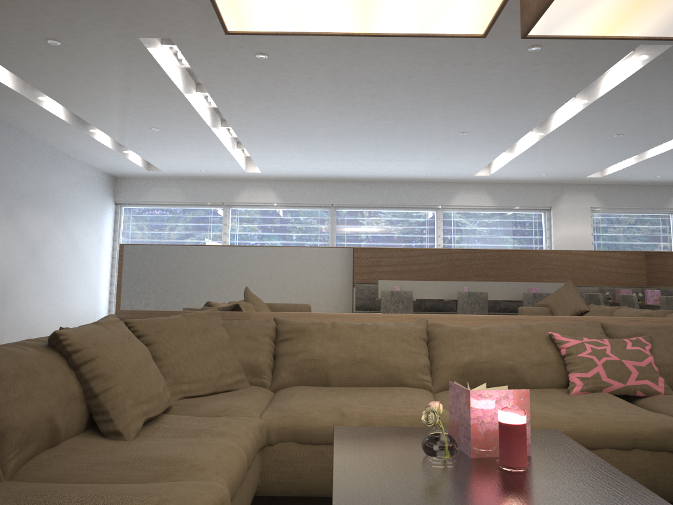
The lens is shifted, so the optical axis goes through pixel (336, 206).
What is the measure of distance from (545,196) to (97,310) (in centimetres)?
725

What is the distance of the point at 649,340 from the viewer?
2.49 m

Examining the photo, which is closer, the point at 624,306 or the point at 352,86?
the point at 624,306

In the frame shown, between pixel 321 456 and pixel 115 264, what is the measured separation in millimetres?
8239

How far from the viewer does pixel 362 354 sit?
8.03 feet

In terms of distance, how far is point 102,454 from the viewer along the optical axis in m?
1.46

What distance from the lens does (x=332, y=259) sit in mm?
2857

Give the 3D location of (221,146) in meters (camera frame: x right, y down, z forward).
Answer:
(-1.42, -0.75, 7.20)

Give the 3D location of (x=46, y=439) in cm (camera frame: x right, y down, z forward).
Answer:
(-72, 58, 145)

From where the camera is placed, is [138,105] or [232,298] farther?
[138,105]

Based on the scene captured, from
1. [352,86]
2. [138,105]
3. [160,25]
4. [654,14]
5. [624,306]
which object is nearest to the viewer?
[654,14]

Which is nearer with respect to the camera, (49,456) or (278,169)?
(49,456)

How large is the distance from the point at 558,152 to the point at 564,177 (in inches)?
70.9

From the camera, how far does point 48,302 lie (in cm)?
733

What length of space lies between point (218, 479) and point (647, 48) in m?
4.40

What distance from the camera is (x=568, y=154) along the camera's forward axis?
24.2 feet

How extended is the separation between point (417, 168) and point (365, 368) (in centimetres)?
615

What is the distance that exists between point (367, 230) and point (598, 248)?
3.78 meters

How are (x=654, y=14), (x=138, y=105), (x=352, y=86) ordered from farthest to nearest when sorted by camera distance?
(x=138, y=105) → (x=352, y=86) → (x=654, y=14)

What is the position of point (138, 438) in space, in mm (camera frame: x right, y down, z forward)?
(-551, 645, 1616)

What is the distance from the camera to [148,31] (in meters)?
3.93

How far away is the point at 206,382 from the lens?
219cm

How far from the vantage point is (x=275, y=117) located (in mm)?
5919
